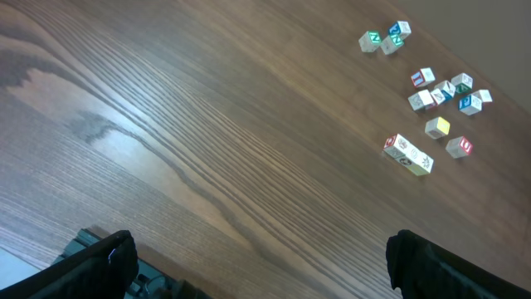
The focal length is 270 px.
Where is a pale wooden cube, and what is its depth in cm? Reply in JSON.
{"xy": [460, 146], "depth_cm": 53.8}
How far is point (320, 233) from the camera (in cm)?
42.5
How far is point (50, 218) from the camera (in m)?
0.325
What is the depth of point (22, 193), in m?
0.323
